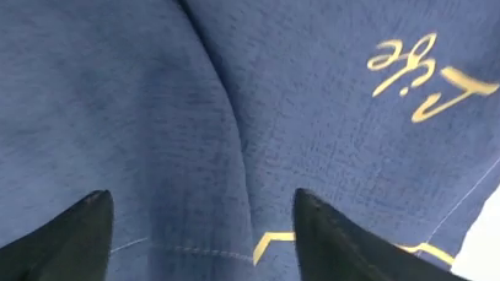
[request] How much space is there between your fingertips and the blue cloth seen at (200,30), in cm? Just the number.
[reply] 7.5
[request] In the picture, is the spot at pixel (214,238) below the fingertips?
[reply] yes
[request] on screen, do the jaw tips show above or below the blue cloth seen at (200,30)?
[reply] below
